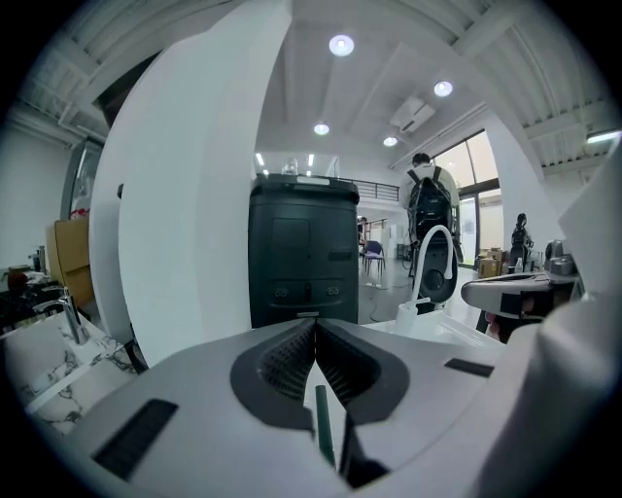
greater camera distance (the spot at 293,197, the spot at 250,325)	spot at 293,197
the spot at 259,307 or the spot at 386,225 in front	spot at 259,307
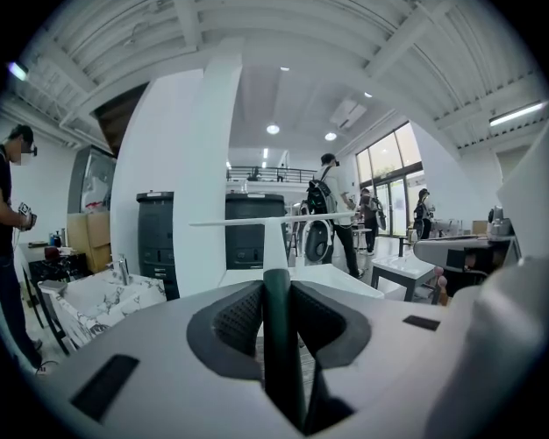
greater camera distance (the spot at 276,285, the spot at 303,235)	spot at 303,235
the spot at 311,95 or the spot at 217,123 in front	spot at 217,123
